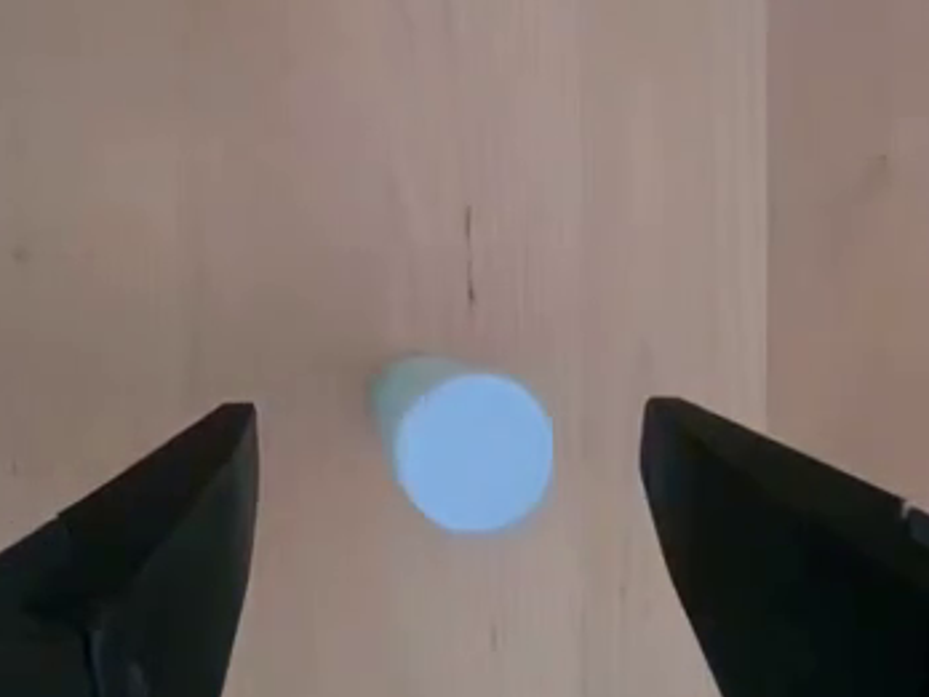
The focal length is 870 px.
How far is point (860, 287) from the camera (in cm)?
21.4
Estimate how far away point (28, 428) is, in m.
0.197
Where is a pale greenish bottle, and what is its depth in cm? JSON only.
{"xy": [460, 441], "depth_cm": 14.4}
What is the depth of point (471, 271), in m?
0.205
